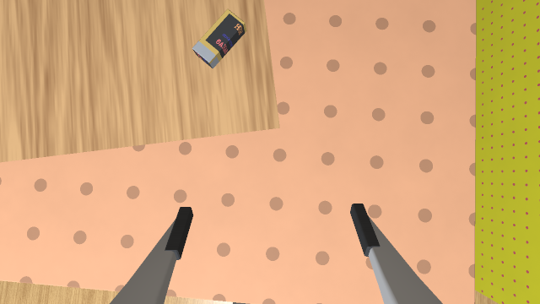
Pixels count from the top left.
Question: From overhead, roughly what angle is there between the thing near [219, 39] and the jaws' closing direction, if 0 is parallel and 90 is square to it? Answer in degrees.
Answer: 48°

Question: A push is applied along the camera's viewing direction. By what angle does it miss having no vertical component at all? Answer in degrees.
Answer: 85°

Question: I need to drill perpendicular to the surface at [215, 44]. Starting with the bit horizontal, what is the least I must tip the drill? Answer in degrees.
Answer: 90°

